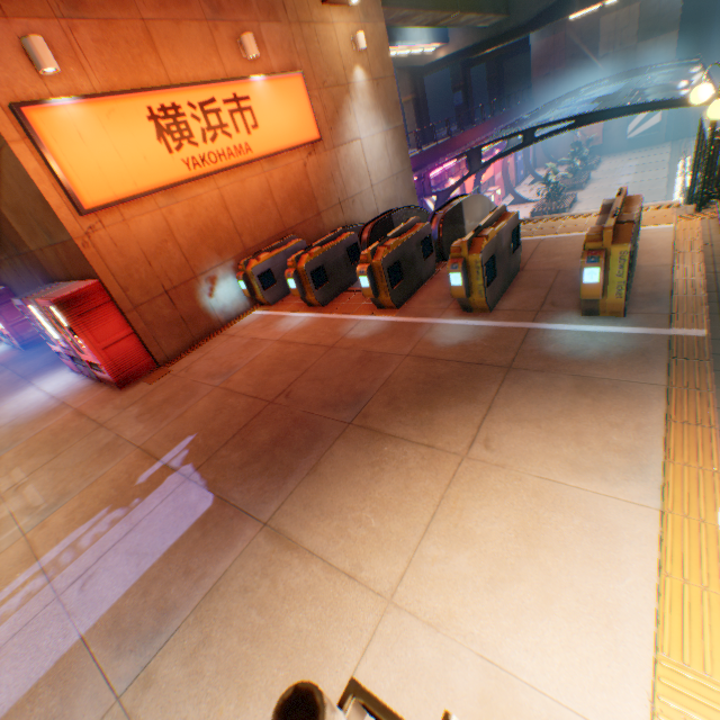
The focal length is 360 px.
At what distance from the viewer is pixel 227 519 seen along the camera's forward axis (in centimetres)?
377

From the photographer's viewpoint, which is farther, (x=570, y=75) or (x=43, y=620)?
(x=570, y=75)

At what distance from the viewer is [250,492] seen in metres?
4.00

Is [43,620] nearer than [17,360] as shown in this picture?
Yes

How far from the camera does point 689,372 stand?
3.67 m

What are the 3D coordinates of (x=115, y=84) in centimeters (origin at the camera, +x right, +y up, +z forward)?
(-447, 502, 657)

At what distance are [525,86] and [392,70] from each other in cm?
5867

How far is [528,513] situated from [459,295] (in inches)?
137

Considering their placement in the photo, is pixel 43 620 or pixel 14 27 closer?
pixel 43 620

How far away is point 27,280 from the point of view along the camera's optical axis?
33.1 ft

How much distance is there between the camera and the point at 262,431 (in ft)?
16.0

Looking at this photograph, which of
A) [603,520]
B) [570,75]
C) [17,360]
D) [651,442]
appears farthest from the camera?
[570,75]

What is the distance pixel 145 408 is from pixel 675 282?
852cm

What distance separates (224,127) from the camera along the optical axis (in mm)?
8070

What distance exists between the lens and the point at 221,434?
16.6ft

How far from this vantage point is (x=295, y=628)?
8.90ft

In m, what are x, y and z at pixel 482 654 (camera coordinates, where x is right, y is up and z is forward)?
(0.77, -1.87, 2.28)

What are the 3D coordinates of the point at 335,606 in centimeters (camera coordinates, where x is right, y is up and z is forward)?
(-19, -189, 276)

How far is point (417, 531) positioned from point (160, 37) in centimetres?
979

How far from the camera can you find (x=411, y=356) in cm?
539

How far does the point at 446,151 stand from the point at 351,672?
29.5 m

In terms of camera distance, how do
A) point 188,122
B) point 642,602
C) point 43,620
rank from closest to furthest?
point 642,602, point 43,620, point 188,122

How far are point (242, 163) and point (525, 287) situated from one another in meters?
6.98
